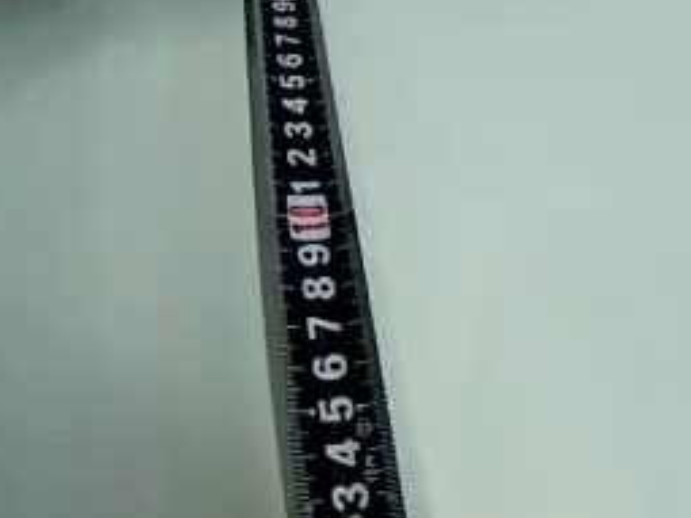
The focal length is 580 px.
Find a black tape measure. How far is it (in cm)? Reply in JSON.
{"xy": [326, 383], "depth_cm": 12.9}
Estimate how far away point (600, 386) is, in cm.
14.0
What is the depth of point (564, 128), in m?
0.168
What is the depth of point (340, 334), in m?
0.134
